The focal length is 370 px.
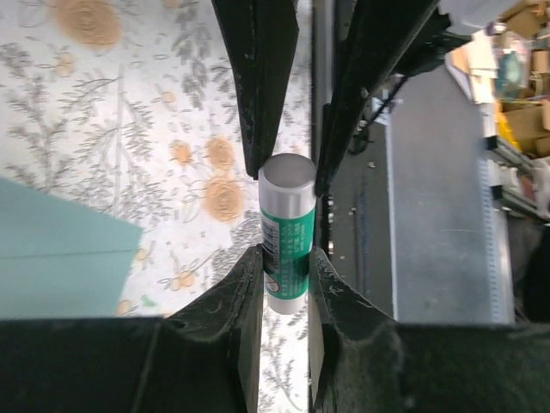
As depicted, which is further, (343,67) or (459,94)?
(459,94)

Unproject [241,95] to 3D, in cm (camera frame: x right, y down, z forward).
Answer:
(-0.9, -3.0, 10.2)

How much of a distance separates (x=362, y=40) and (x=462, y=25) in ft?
1.13

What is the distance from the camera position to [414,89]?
0.60 m

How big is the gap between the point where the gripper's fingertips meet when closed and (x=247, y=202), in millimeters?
207

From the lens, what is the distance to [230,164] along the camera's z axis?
34.6 centimetres

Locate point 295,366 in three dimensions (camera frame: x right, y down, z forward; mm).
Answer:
(20, 157, 359)

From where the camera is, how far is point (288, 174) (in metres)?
0.12

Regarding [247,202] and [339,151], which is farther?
[247,202]

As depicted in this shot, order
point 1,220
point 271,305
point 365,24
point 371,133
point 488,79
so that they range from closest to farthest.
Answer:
point 365,24 → point 271,305 → point 1,220 → point 371,133 → point 488,79

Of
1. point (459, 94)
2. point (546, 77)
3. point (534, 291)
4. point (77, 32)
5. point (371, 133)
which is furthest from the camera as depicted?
point (546, 77)

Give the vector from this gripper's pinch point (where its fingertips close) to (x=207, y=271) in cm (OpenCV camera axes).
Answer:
(-6.1, 3.5, 16.6)

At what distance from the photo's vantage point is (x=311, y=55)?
17.65 inches

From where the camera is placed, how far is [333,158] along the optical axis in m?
0.11

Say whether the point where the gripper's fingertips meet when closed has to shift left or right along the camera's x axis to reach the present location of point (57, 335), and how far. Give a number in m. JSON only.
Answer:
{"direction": "left", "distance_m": 0.024}

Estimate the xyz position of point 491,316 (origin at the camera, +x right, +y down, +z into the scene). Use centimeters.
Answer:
(41.4, 20.9, 67.9)

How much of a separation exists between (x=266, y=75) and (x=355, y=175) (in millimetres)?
378

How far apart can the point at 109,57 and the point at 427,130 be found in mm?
499

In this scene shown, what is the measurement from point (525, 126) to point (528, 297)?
2.44 meters

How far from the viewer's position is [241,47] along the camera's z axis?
9.2 centimetres

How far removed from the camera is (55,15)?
26.7cm

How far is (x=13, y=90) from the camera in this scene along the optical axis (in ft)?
0.80

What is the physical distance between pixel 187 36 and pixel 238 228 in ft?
0.59

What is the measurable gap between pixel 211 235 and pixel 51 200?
12.2 cm

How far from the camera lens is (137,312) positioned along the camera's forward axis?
0.27 metres

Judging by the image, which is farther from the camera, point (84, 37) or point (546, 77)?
point (546, 77)

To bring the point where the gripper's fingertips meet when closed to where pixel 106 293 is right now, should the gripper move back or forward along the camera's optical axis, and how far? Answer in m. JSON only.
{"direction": "forward", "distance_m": 0.112}
